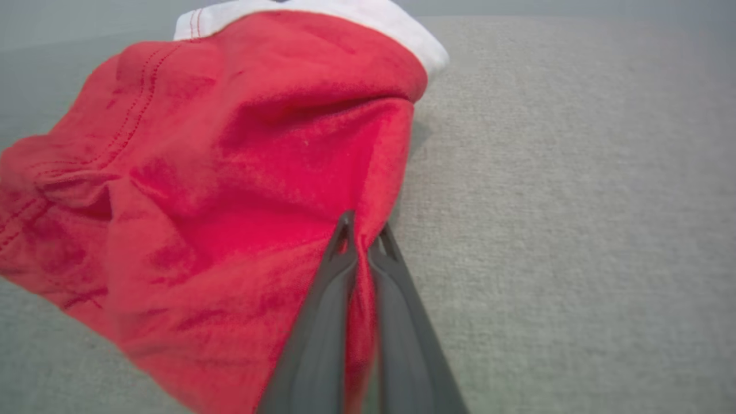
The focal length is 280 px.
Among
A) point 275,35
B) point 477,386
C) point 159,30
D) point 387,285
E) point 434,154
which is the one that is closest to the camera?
point 387,285

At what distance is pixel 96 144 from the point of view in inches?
5.40

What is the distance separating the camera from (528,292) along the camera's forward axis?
0.108 meters

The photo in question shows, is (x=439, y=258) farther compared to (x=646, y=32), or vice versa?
(x=646, y=32)

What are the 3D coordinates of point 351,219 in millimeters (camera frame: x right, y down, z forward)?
(-5, 5, 98)

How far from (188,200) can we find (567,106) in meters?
0.214

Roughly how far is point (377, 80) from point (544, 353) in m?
0.117

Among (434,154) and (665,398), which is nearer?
(665,398)

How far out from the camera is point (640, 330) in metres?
0.099

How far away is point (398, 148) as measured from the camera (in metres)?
0.106

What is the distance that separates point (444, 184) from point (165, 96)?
5.73 inches

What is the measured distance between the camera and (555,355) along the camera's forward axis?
0.097 m

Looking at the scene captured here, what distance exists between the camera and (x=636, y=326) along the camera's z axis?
0.100 metres

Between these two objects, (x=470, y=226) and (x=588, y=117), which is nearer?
(x=470, y=226)

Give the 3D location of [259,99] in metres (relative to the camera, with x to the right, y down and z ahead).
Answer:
(-0.039, -0.038, 0.103)

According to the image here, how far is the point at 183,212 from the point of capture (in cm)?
11.5

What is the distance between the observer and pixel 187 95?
13.5 centimetres

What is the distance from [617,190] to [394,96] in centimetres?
12.0

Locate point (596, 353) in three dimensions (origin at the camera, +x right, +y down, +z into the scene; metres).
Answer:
(0.082, 0.053, 0.096)

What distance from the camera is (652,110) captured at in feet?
0.552

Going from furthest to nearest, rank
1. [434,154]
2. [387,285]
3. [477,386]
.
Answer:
[434,154], [477,386], [387,285]

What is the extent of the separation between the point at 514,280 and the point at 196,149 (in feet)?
0.448

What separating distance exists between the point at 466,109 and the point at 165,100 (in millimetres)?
165
